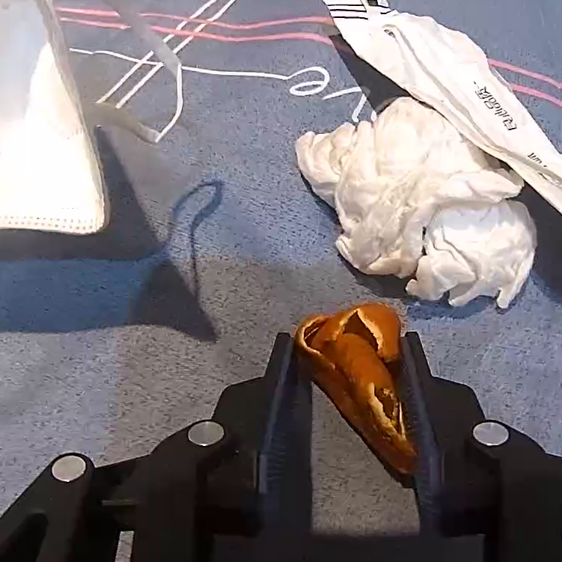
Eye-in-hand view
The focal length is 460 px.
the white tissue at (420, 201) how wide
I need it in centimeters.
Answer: approx. 5.8 cm
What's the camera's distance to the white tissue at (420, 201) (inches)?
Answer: approx. 5.7 in
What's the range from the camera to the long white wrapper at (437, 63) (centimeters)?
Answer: approx. 18.0 cm
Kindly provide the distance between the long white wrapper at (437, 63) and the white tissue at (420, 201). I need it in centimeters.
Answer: approx. 7.1 cm
